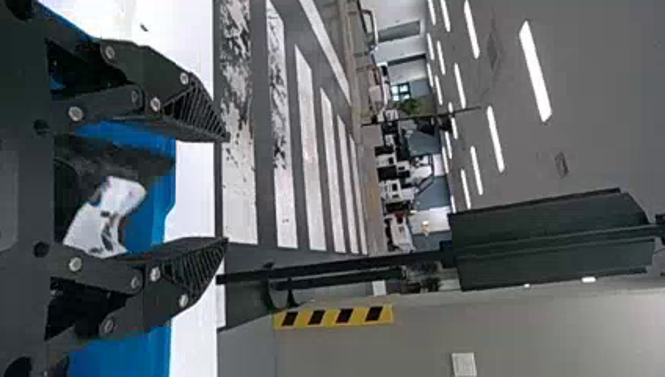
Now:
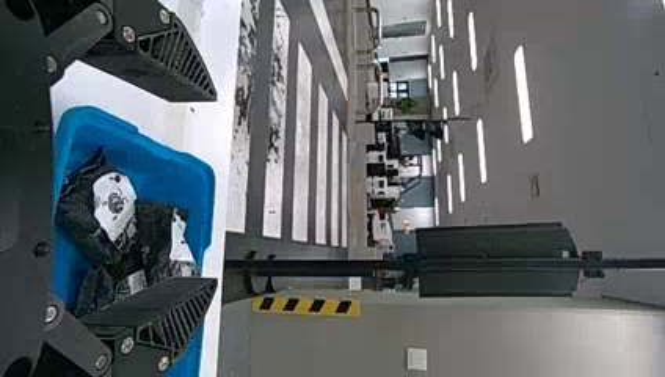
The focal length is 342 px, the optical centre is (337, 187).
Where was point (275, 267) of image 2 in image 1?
[294, 276]
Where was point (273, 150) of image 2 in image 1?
[280, 155]
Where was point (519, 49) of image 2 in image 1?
[525, 26]
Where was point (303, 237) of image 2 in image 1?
[321, 246]
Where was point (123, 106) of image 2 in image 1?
out of view
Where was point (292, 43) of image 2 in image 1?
[288, 47]
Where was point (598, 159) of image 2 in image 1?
[634, 123]
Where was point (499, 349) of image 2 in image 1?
[557, 344]
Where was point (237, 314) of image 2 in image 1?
[257, 335]
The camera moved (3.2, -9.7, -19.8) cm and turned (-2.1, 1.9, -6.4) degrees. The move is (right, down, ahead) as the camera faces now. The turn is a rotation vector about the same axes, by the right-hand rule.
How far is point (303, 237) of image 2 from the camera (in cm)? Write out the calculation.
Same point in image 1: (321, 246)
Lens distortion: small
Without the rotation = (321, 246) rotated by (2.1, -1.9, 6.4) degrees = (304, 231)
Parallax in y = 231 - 237 = -6 px, too small to triangulate
Estimated depth ≈ 380.0 cm
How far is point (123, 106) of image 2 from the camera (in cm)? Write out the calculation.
Same point in image 1: out of view, so can't triangulate
Estimated depth ≈ 44.5 cm
